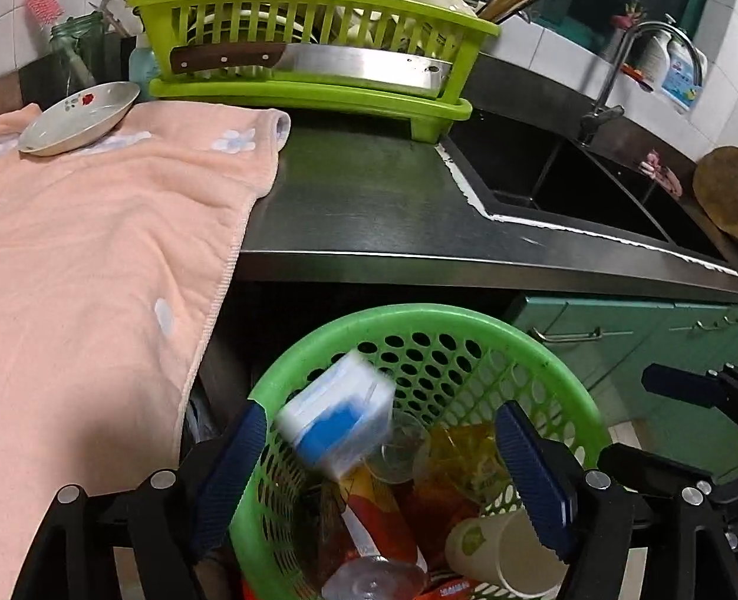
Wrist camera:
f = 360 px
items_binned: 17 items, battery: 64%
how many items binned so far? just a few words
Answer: 17 items
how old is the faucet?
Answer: Can't tell from a photo
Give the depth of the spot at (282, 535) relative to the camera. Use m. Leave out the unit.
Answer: 0.21
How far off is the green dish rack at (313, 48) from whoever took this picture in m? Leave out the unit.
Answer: 0.30
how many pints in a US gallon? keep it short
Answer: 8 pints
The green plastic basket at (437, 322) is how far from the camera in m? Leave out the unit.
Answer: 0.28
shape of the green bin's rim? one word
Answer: Round
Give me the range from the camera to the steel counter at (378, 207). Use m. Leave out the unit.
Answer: 0.31
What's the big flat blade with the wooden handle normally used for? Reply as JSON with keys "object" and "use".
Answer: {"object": "kitchen knife", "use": "chopping and slicing food"}
